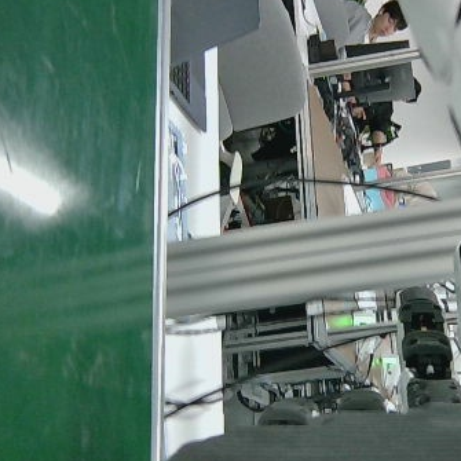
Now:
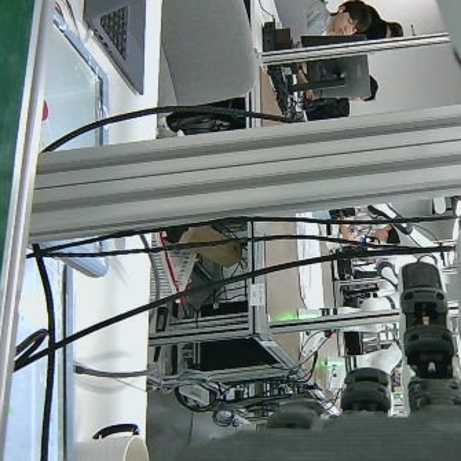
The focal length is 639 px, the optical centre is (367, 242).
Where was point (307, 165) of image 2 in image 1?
[387, 252]
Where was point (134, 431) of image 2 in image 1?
hidden
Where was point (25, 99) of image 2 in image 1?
[157, 237]
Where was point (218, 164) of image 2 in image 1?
[306, 252]
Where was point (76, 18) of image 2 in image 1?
hidden
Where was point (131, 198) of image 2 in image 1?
[231, 285]
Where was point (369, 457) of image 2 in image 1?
on the gripper
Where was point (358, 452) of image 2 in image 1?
on the gripper
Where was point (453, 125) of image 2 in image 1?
out of view
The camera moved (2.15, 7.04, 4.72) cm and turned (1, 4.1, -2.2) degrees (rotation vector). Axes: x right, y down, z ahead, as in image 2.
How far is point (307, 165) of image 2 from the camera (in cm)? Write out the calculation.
In image 1: (387, 252)
Lens distortion: small
With the camera's turn undone = (387, 252) rotated by (-1, -4.1, 2.2) degrees = (341, 263)
Parallax in y = 263 − 165 = 98 px
Pixels from centre = 263 − 242 = 21 px
Depth = (focal length × move down − pixels from centre × move ahead) / parallax = (639 × 7.04 − 21 × 4.72) / 98 = (4498.56 − 99.12) / 98 = 4399.44 / 98 = 44.9 cm
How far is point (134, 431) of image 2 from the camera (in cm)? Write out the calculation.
In image 1: hidden, so can't triangulate
Depth ≈ 91.3 cm
